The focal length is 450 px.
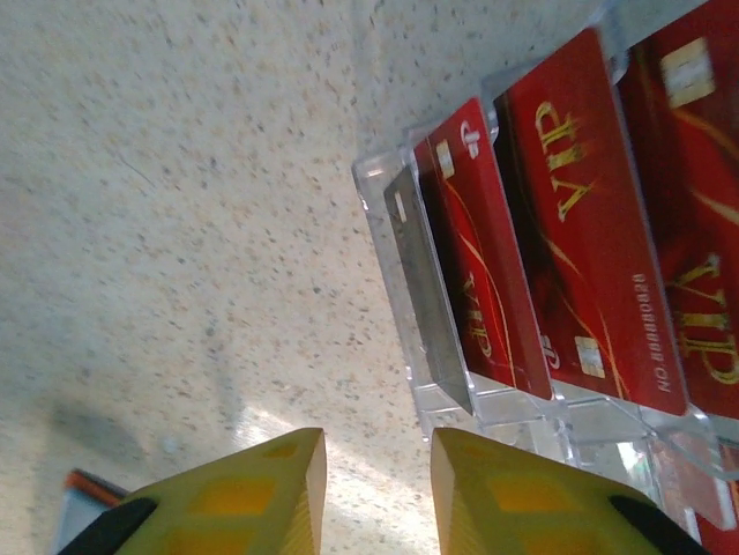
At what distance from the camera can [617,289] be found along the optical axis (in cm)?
10.5

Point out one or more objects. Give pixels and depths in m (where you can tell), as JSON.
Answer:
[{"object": "credit cards", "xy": [576, 221], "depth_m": 0.111}, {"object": "clear stand", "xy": [485, 405]}]

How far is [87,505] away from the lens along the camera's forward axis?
256 mm

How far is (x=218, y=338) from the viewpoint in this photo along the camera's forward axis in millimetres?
230

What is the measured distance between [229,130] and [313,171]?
0.155 ft

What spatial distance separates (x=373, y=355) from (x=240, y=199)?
0.10m

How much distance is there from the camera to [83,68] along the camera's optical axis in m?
0.23

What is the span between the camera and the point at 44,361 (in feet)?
0.85

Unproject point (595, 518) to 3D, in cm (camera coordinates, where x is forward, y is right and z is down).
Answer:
(5.8, 2.9, 3.0)

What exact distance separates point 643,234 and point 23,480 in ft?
1.15

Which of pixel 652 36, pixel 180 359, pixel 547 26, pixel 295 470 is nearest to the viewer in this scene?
pixel 295 470

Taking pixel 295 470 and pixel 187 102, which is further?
pixel 187 102

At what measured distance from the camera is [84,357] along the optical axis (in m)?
0.25

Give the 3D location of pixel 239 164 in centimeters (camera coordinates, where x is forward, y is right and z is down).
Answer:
(21.5, -6.3, -5.6)

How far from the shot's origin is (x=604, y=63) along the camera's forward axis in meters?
0.09

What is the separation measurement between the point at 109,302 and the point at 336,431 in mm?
142

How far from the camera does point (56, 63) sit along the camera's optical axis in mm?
233

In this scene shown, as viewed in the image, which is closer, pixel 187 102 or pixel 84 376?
pixel 187 102
